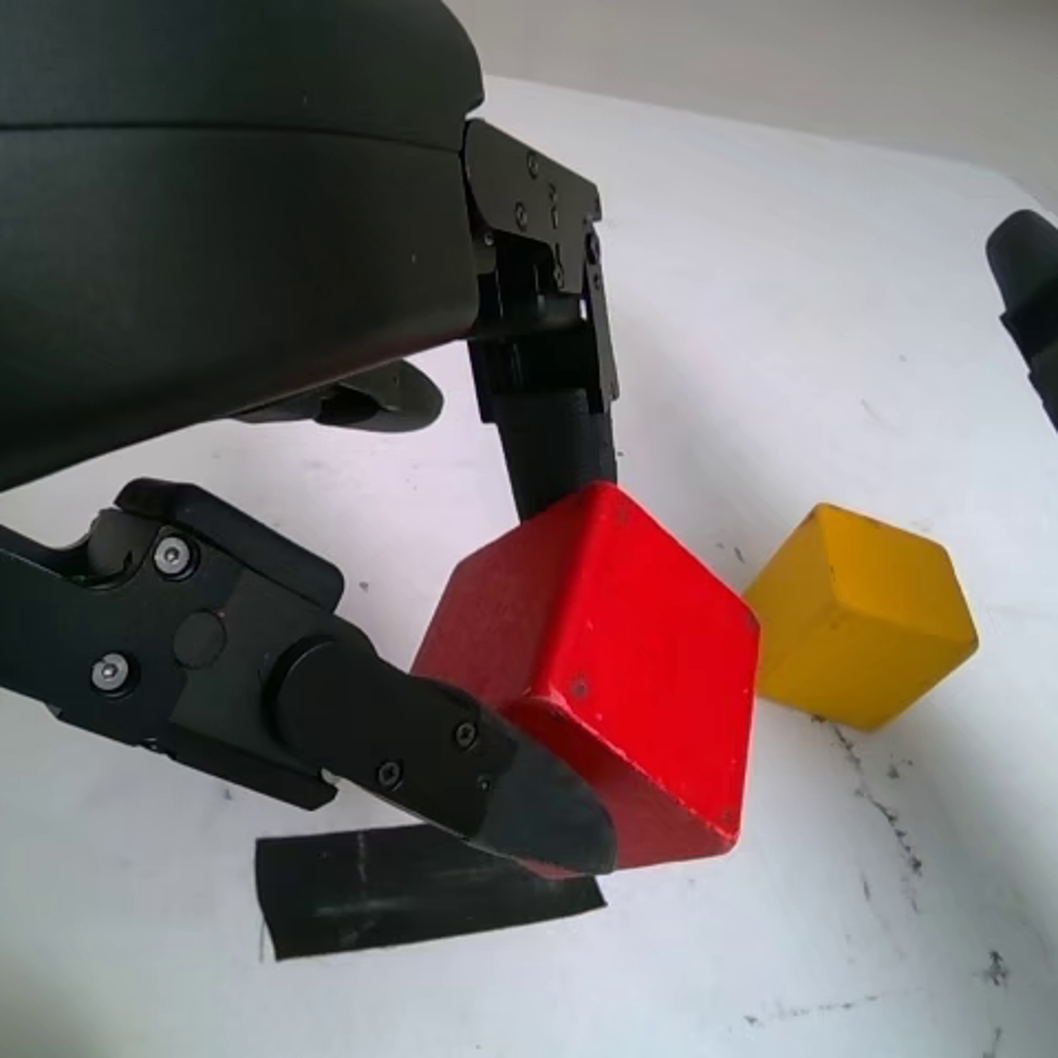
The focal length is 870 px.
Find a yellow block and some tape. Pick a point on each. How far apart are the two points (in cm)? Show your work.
Yellow block: at (862, 616), depth ≈ 23.4 cm
Tape: at (406, 889), depth ≈ 20.8 cm
Difference in the image plane ≈ 13.9 cm
Depth difference = 23.4 - 20.8 = 2.6 cm
Total distance = √(difference in the image plane² + depth difference²) = √(13.9² + 2.6²) = 14.1 cm
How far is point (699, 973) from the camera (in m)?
0.212
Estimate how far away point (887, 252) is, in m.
0.514
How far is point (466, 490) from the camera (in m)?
0.288
